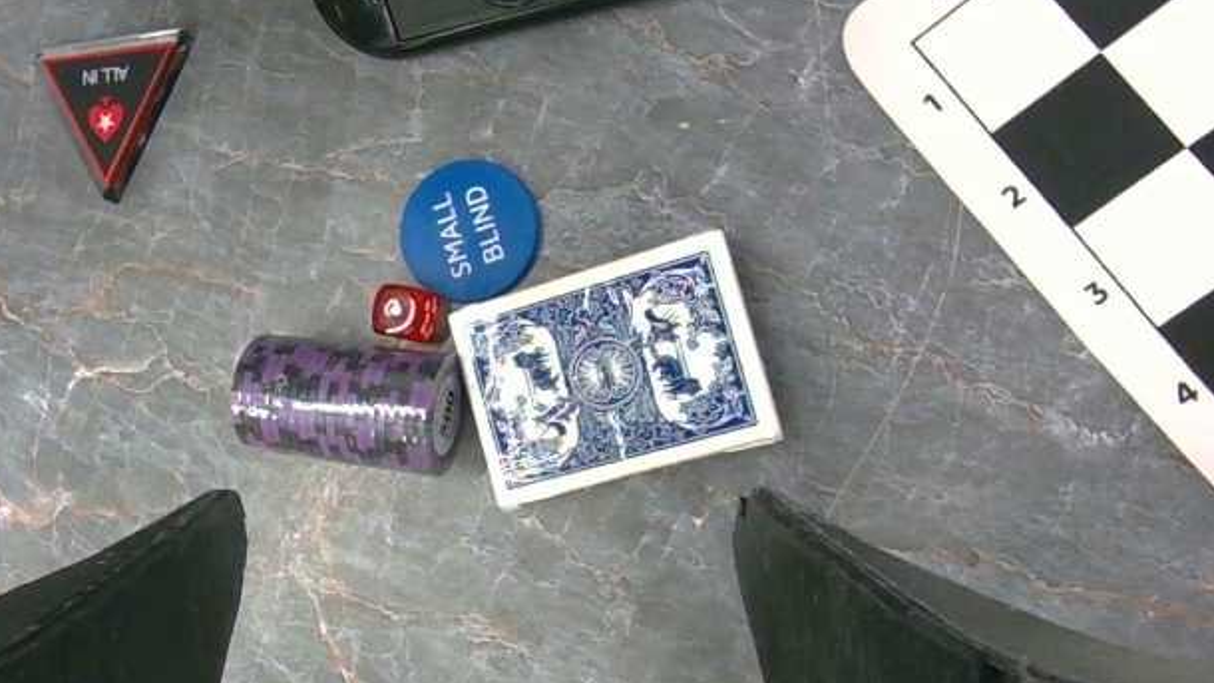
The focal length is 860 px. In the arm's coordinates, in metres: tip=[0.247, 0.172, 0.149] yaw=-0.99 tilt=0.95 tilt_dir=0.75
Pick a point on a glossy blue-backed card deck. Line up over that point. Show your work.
Glossy blue-backed card deck: at (609, 359)
Going straight down, the gripper lands at: (582, 476)
Gap right in the picture: about 0.009 m
Gap up in the picture: about 0.036 m
Picture right, in the arm's axes = (cos(yaw), sin(yaw)) = (cos(-0.99), sin(-0.99)) = (0.549, -0.836)
Picture up, in the arm's axes = (-sin(yaw), cos(yaw)) = (0.836, 0.549)
Move = gap right * picture right + gap up * picture up = 0.009 * (0.549, -0.836) + 0.036 * (0.836, 0.549) = (0.035, 0.012) m
Target = tip + move = (0.247, 0.172) + (0.035, 0.012) = (0.282, 0.184) m
Distance to move = sqrt(0.035^2 + 0.012^2) = 0.037 m
Lined up to begin with (within 0.02 m)? 0.037 >= 0.02, so no
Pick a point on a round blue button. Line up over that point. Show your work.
Round blue button: at (468, 216)
Going straight down, the gripper lands at: (582, 476)
Gap right in the picture: about -0.040 m
Gap up in the picture: about 0.087 m
Picture right, in the arm's axes = (cos(yaw), sin(yaw)) = (cos(-0.99), sin(-0.99)) = (0.549, -0.836)
Picture up, in the arm's axes = (-sin(yaw), cos(yaw)) = (0.836, 0.549)
Move = gap right * picture right + gap up * picture up = -0.040 * (0.549, -0.836) + 0.087 * (0.836, 0.549) = (0.051, 0.081) m
Target = tip + move = (0.247, 0.172) + (0.051, 0.081) = (0.298, 0.253) m
Distance to move = sqrt(0.051^2 + 0.081^2) = 0.096 m
Lined up to begin with (within 0.02 m)? 0.096 >= 0.02, so no
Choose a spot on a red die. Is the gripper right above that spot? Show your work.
Red die: at (404, 305)
Going straight down, the gripper lands at: (582, 476)
Gap right in the picture: about -0.058 m
Gap up in the picture: about 0.055 m
Picture right, in the arm's axes = (cos(yaw), sin(yaw)) = (cos(-0.99), sin(-0.99)) = (0.549, -0.836)
Picture up, in the arm's axes = (-sin(yaw), cos(yaw)) = (0.836, 0.549)
Move = gap right * picture right + gap up * picture up = -0.058 * (0.549, -0.836) + 0.055 * (0.836, 0.549) = (0.014, 0.079) m
Target = tip + move = (0.247, 0.172) + (0.014, 0.079) = (0.261, 0.251) m
Distance to move = sqrt(0.014^2 + 0.079^2) = 0.080 m
Lined up (within 0.02 m)? 0.080 >= 0.02, so no
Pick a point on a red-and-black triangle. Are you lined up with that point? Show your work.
Red-and-black triangle: at (112, 76)
Going straight down, the gripper lands at: (582, 476)
Gap right in the picture: about -0.178 m
Gap up in the picture: about 0.148 m
Picture right, in the arm's axes = (cos(yaw), sin(yaw)) = (cos(-0.99), sin(-0.99)) = (0.549, -0.836)
Picture up, in the arm's axes = (-sin(yaw), cos(yaw)) = (0.836, 0.549)
Move = gap right * picture right + gap up * picture up = -0.178 * (0.549, -0.836) + 0.148 * (0.836, 0.549) = (0.026, 0.230) m
Target = tip + move = (0.247, 0.172) + (0.026, 0.230) = (0.273, 0.402) m
Distance to move = sqrt(0.026^2 + 0.230^2) = 0.231 m
Lined up (within 0.02 m)? 0.231 >= 0.02, so no
